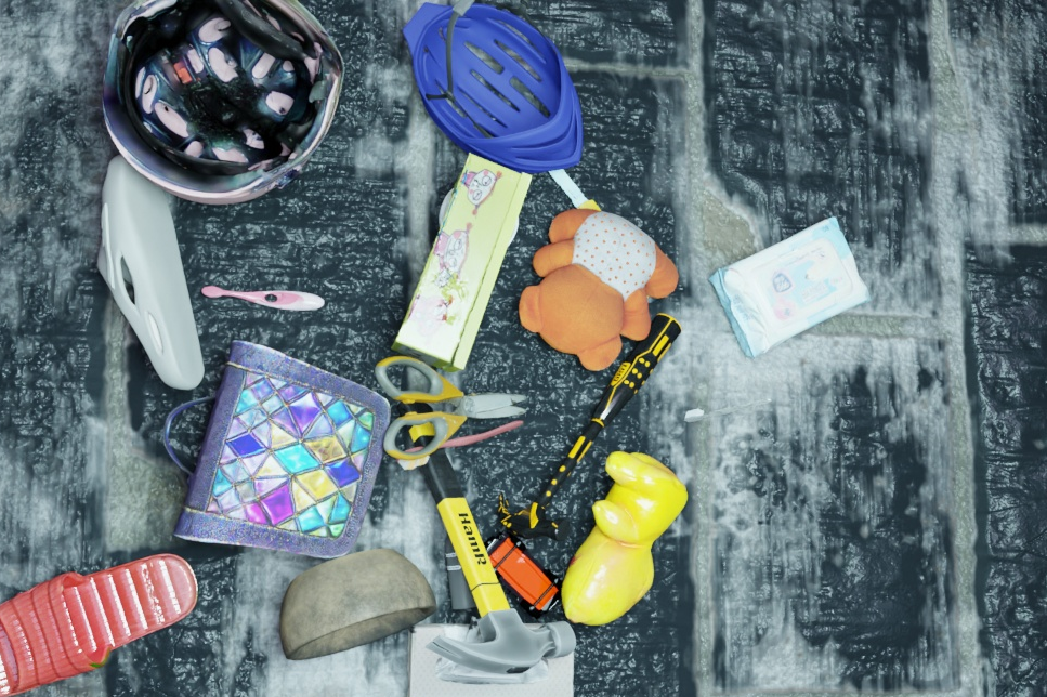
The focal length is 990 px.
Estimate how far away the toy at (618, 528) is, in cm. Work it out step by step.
Edges: (651, 456), (589, 625)
Real size across the line of sight ≈ 19.5 cm
Size in the image = sqrt((651 - 589)^2 + (625 - 456)^2) = 180 px
Distance from the camera = focal length * real size / size in the image = 990 * 19.5 / 180 = 107.2 cm
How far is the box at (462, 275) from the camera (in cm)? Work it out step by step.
Edges: (500, 164), (428, 361)
Real size across the line of sight ≈ 22.9 cm
Size in the image = sqrt((500 - 428)^2 + (361 - 164)^2) = 210 px
Distance from the camera = focal length * real size / size in the image = 990 * 22.9 / 210 = 108.0 cm
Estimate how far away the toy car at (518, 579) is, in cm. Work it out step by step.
Edges: (491, 539), (551, 607)
Real size across the line of sight ≈ 10.0 cm
Size in the image = sqrt((551 - 491)^2 + (607 - 539)^2) = 91 px
Distance from the camera = focal length * real size / size in the image = 990 * 10.0 / 91 = 108.8 cm
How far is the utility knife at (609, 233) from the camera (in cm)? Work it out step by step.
Edges: (548, 173), (655, 255)
Real size across the line of sight ≈ 16.0 cm
Size in the image = sqrt((655 - 548)^2 + (255 - 173)^2) = 135 px
Distance from the camera = focal length * real size / size in the image = 990 * 16.0 / 135 = 117.3 cm
